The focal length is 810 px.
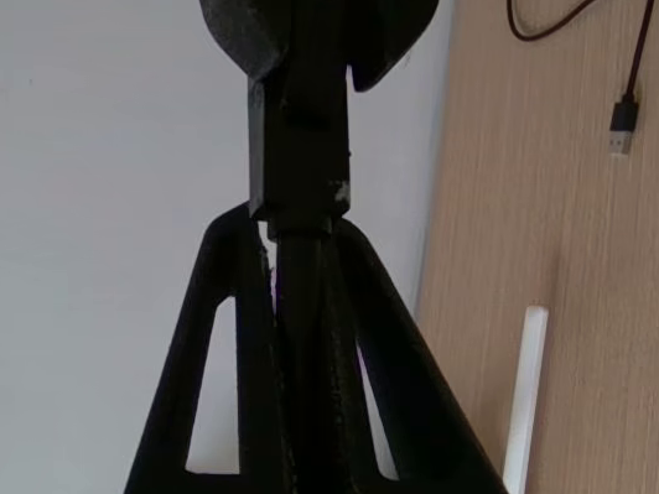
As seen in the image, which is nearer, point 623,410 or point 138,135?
point 623,410

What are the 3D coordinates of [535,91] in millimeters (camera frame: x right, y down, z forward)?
(125, -97, 524)

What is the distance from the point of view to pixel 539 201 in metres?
0.501

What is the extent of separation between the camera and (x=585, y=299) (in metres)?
0.451

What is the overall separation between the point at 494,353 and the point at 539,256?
0.065 meters

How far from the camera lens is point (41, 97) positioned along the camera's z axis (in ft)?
1.656

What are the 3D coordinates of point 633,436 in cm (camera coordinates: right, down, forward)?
(14.3, 9.1, 40.6)

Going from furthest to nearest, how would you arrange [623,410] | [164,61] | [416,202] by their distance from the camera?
[416,202], [164,61], [623,410]

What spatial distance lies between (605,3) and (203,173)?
262 millimetres

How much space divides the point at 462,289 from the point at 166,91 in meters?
0.239

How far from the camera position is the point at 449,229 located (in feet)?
1.916

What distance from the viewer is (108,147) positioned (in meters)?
0.519

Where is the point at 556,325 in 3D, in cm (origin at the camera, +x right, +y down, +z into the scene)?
(12.3, 4.4, 46.8)

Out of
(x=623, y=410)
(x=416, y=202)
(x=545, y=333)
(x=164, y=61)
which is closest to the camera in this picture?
(x=623, y=410)

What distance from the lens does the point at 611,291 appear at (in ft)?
1.430

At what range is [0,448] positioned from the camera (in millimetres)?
479

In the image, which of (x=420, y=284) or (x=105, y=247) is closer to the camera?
(x=105, y=247)

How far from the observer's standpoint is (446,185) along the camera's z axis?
1.954 feet

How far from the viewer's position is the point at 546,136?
0.506 metres

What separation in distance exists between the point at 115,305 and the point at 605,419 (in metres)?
0.294

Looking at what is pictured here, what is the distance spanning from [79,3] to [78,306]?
0.662 ft

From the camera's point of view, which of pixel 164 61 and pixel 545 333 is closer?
pixel 545 333
